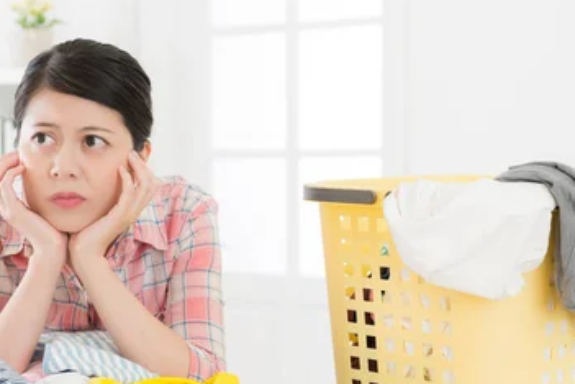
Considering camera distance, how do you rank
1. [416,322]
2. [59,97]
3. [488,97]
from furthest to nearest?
[488,97] → [59,97] → [416,322]

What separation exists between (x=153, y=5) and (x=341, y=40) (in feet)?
2.02

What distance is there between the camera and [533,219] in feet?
3.81

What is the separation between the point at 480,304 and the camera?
3.97 ft

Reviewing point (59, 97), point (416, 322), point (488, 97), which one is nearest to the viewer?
point (416, 322)

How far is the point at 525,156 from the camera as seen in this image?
2.92m

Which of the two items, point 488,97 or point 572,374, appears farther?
point 488,97

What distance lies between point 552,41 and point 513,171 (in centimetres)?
174

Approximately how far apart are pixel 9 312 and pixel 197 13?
1980mm

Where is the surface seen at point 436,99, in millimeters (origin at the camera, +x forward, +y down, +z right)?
(3025, -252, 404)

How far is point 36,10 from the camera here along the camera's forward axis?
3290 millimetres

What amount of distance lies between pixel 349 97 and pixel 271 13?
1.17 feet

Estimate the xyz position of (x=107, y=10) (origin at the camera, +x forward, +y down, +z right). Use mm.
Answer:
(3448, -571, -568)

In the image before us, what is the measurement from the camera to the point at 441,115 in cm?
302

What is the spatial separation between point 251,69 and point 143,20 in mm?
380

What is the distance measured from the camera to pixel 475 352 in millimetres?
1221

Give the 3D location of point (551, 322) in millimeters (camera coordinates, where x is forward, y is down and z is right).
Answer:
(1252, 145, 293)

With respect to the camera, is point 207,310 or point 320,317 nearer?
point 207,310

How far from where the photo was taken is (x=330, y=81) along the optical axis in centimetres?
320

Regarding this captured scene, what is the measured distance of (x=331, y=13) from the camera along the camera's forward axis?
3.19m

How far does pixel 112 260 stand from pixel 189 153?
169cm

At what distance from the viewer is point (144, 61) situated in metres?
3.37

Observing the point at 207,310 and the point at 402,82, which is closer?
the point at 207,310
